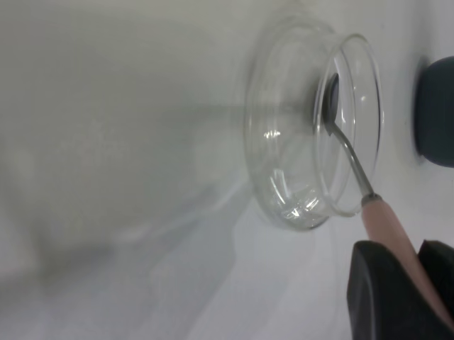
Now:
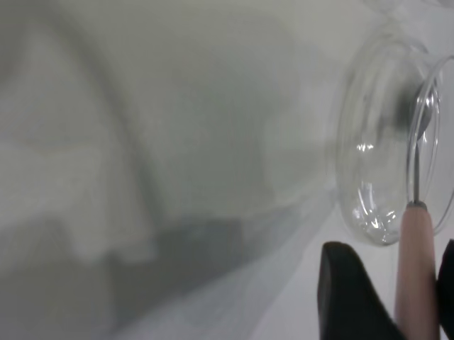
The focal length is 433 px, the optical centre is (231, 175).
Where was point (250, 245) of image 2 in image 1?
[149, 247]
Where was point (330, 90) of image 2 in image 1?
[228, 78]
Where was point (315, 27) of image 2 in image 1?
[203, 12]
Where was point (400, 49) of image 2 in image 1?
[302, 33]
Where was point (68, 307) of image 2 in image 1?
out of view
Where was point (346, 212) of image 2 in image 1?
[259, 201]
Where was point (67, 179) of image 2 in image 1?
out of view
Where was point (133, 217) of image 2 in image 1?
out of view
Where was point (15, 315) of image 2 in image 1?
out of view
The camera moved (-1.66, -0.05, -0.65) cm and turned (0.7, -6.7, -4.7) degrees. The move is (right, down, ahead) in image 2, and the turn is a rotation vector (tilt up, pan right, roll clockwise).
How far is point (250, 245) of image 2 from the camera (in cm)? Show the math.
Match in image 1: (149, 247)
Lens distortion: small
Corrected for the turn = (149, 247) rotated by (-0.7, 6.7, 4.7) degrees = (195, 246)
Shift in x = 195 - 250 = -55 px
Pixels from centre = 195 - 231 = -36 px
Depth = (focal length × move right - pixels from centre × move ahead) / shift = (433 × (-1.66) - (-36) × (-0.65)) / (-55) = (-718.78 - 23.4) / (-55) = -742.18 / (-55) = 13.5 cm
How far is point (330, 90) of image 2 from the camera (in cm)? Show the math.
Match in image 1: (228, 78)
Lens distortion: small
Corrected for the turn = (228, 78) rotated by (-0.7, 6.7, 4.7) degrees = (287, 85)
Shift in x = 287 - 330 = -43 px
Pixels from centre = 287 - 231 = 56 px
Depth = (focal length × move right - pixels from centre × move ahead) / shift = (433 × (-1.66) - 56 × (-0.65)) / (-43) = (-718.78 - (-36.4)) / (-43) = -682.38 / (-43) = 15.9 cm
